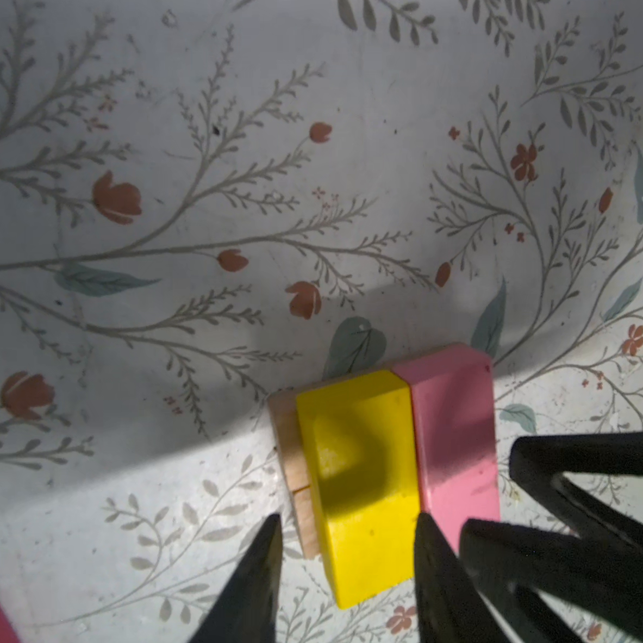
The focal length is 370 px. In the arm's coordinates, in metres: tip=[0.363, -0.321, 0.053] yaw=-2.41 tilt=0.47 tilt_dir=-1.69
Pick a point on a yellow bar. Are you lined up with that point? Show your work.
Yellow bar: at (362, 480)
Going straight down, the gripper lands at: (333, 517)
Offset right in the image: about 0.009 m
Offset up in the image: about 0.008 m
Image right, in the arm's axes = (cos(yaw), sin(yaw)) = (cos(-2.41), sin(-2.41)) = (-0.744, -0.668)
Image up, in the arm's axes = (-sin(yaw), cos(yaw)) = (0.668, -0.744)
Move = offset right * image right + offset up * image up = 0.009 * (-0.744, -0.668) + 0.008 * (0.668, -0.744) = (-0.001, -0.012) m
Target = tip + move = (0.363, -0.321) + (-0.001, -0.012) = (0.362, -0.333) m
Distance to move = sqrt((-0.001)^2 + (-0.012)^2) = 0.012 m
Lined up (within 0.02 m)? 0.012 < 0.02, so yes
